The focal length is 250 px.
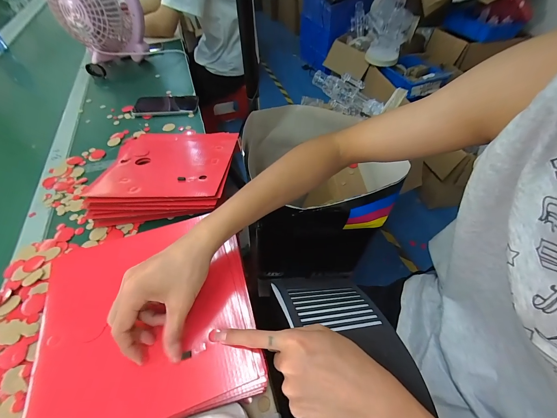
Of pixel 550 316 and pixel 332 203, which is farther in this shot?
pixel 332 203

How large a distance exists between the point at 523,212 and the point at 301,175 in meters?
0.215

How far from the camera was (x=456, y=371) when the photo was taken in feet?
1.055

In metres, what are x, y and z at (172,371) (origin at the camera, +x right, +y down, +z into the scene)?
(-0.111, 0.170, 0.260)

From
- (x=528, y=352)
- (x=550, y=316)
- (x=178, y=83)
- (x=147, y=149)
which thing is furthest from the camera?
(x=178, y=83)

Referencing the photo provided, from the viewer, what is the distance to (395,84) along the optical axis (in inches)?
61.53

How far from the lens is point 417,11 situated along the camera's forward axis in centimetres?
158.1

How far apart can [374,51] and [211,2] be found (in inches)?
39.60

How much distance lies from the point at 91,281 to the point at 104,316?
0.052m

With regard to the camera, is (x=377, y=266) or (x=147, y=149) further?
(x=377, y=266)

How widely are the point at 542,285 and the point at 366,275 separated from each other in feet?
3.366

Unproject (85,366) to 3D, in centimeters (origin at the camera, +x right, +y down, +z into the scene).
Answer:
(-20.5, 16.7, 26.5)

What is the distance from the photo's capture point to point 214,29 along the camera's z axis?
1036mm

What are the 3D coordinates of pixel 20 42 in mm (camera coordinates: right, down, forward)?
(-1044, -673, 1009)

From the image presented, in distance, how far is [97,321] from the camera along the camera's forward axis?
291 millimetres

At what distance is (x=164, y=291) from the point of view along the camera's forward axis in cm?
24.5

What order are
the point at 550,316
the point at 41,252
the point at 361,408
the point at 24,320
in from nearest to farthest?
the point at 550,316 < the point at 361,408 < the point at 24,320 < the point at 41,252

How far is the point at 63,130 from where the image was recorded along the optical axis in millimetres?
608

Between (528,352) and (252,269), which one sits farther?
(252,269)

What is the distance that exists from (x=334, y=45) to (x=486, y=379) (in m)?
1.962

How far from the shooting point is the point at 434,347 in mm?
360

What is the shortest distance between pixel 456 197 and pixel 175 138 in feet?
4.772

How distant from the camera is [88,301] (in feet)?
0.994
